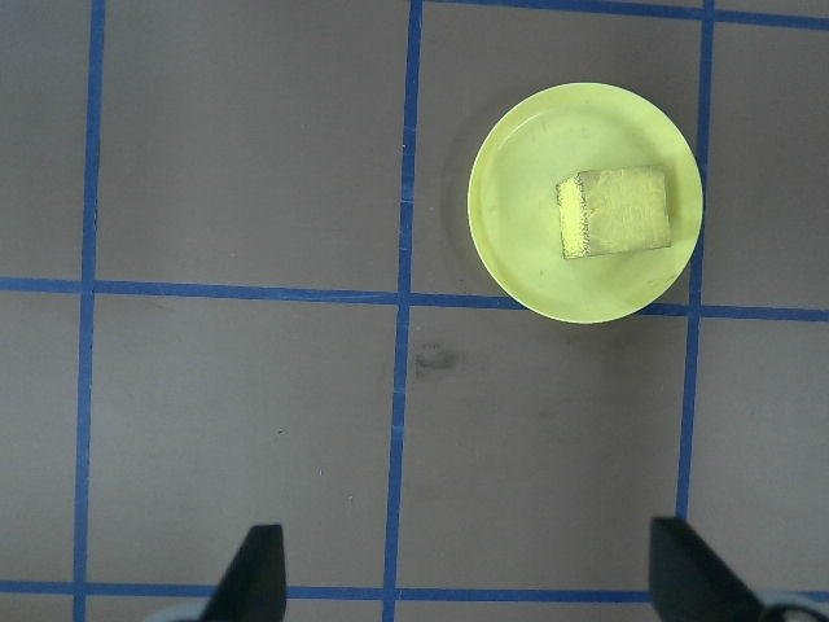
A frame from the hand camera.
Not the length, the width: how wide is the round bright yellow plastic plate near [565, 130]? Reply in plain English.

Close to 18.3 cm.

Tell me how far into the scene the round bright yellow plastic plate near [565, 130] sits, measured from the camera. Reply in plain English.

Around 47.5 cm.

